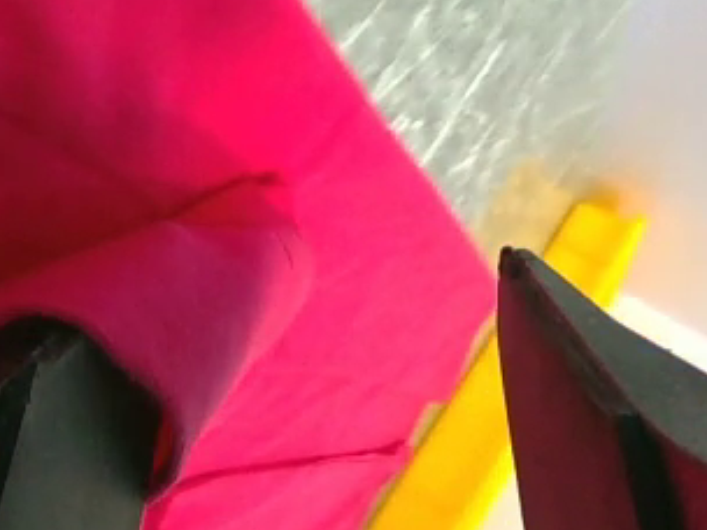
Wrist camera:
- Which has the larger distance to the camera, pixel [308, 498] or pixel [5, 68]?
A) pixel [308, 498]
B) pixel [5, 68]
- A)
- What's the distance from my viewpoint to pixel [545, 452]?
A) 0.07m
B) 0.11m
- B)
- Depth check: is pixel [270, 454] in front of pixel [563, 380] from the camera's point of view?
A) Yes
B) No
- B)
